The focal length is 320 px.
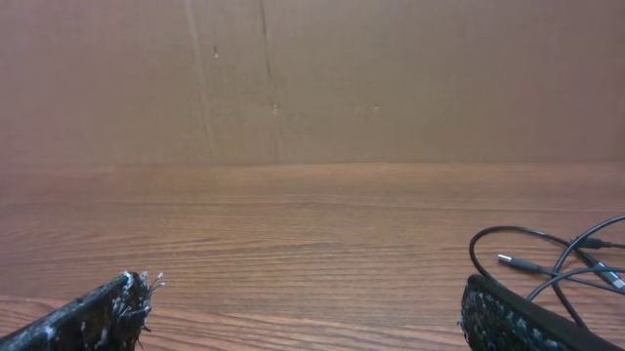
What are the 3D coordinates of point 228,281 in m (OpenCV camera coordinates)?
(-0.093, 0.122, 0.360)

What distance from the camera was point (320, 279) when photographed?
13.81 inches

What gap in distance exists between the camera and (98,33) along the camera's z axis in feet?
1.99

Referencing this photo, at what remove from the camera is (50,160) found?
0.75 metres

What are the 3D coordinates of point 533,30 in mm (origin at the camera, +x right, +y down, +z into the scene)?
(354, -227, 494)

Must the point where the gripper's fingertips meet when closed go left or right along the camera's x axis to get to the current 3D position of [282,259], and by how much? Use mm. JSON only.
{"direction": "left", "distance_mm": 32}

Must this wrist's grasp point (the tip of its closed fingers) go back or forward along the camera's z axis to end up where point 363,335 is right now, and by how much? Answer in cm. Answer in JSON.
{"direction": "forward", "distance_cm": 18.9}

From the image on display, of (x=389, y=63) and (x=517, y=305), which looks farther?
(x=389, y=63)

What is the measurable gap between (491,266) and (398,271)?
0.10 metres

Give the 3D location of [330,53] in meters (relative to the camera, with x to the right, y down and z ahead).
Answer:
(0.037, -0.213, 0.556)

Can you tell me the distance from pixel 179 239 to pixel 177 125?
30.7cm

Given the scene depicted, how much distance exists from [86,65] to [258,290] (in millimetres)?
604

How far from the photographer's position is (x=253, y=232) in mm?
442

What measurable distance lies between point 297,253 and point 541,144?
48.8 centimetres

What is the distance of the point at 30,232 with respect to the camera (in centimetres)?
48.6

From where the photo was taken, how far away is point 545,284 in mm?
305

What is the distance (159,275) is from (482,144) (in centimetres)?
56.6

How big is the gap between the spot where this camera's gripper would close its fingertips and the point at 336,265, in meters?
0.29

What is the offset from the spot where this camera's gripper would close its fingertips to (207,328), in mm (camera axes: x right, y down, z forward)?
(-99, 114, 210)

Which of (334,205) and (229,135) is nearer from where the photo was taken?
(334,205)

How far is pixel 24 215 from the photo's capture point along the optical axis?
0.54 metres

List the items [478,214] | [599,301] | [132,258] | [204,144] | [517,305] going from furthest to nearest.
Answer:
[204,144]
[478,214]
[132,258]
[599,301]
[517,305]

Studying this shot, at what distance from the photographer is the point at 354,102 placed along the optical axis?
586 mm

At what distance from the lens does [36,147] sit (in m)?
0.74

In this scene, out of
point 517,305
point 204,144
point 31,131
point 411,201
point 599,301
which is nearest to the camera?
point 517,305
